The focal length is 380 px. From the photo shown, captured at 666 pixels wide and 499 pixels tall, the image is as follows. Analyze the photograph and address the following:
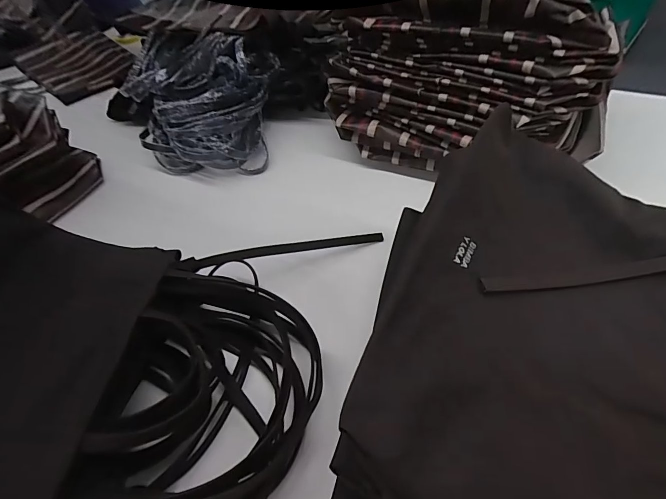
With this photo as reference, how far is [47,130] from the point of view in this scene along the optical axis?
0.832m

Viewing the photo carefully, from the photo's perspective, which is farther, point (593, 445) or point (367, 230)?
point (367, 230)

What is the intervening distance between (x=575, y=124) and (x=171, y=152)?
0.819 metres

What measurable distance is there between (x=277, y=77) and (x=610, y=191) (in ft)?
2.541

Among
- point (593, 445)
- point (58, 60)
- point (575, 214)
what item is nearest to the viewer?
point (593, 445)

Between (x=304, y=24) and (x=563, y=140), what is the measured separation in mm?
678

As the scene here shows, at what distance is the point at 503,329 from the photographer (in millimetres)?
331

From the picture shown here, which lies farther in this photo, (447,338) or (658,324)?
(658,324)

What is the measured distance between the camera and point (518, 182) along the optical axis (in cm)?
41.4

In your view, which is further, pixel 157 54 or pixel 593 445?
pixel 157 54

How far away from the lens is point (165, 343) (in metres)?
0.573

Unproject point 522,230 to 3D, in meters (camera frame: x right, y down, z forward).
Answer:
(0.199, -0.020, 0.393)

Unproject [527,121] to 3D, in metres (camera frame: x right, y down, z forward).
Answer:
(0.323, -0.212, 0.623)

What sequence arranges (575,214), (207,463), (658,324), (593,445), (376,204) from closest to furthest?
(593,445) → (658,324) → (575,214) → (207,463) → (376,204)

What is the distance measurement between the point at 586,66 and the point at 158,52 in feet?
3.072

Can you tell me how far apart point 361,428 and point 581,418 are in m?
0.169

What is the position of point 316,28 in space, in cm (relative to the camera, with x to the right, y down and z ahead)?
(-4.1, -56.1, 97.4)

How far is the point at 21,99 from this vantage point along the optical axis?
0.847 metres

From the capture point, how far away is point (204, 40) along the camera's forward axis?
930mm

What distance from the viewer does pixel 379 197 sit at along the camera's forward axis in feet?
2.503

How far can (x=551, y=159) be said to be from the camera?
0.432 m

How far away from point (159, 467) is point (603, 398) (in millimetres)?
462

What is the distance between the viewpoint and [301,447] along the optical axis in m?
0.477
